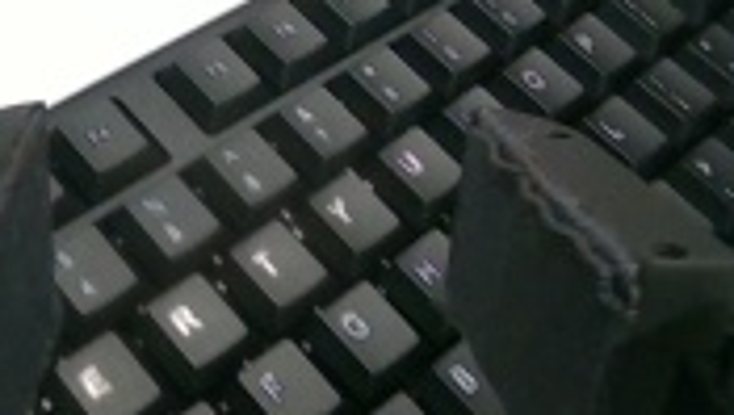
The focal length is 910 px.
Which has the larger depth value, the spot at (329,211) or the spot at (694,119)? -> spot at (694,119)
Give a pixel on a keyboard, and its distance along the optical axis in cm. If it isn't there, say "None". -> (421,169), 18.3 cm
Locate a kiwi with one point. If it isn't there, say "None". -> None
